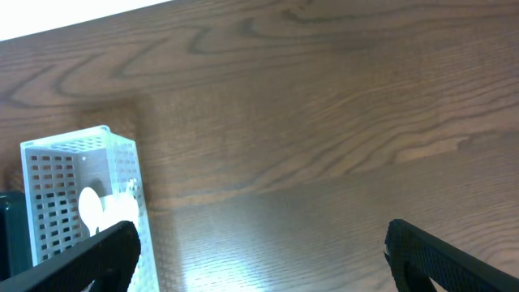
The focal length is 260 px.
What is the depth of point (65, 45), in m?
0.456
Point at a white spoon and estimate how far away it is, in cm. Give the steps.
Pixel: (91, 207)
Edges: (79, 211), (102, 211)
Apparent span = 102 - 79 = 23 px
Physical span ≈ 3.4 cm
Distance = focal length × physical span / apparent span = 260 × 3.4 / 23 = 38.4 cm
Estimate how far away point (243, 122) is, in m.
0.427
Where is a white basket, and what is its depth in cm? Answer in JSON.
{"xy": [75, 161], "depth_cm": 42.6}
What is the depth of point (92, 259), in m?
0.076
